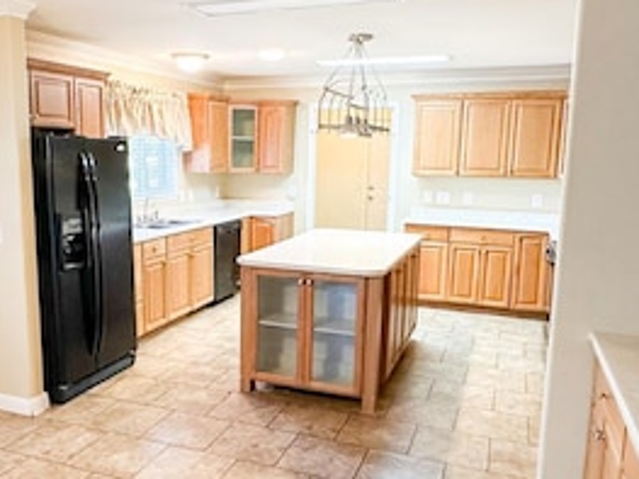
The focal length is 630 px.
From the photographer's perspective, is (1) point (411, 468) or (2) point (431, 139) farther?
(2) point (431, 139)

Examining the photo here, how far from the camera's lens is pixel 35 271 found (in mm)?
3683

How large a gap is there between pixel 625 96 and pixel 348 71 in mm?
4173

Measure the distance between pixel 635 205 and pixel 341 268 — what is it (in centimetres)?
162

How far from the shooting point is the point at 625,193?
260cm

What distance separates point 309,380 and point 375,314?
2.08 feet

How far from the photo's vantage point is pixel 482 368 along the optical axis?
482cm

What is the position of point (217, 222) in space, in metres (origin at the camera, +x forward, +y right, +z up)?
(6.25, -1.07, 0.16)

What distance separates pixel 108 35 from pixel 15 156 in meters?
1.49

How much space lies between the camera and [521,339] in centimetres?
559

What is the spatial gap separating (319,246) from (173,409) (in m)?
1.51

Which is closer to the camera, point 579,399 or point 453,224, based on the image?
point 579,399

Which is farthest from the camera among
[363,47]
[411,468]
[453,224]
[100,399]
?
[453,224]

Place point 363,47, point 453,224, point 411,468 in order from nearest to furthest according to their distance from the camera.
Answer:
point 411,468 → point 363,47 → point 453,224

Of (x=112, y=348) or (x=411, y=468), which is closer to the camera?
(x=411, y=468)

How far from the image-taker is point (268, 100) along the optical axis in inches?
284

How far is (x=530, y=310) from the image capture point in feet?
20.5

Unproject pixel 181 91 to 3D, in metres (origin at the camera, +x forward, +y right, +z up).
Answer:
(6.49, -1.49, 1.54)

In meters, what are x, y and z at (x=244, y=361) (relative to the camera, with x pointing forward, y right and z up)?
(4.09, -0.52, -0.81)

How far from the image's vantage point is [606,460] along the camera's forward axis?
2303mm

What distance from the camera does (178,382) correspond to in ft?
14.0

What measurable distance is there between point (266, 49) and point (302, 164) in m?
2.32

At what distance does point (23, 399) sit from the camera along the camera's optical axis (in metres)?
3.67
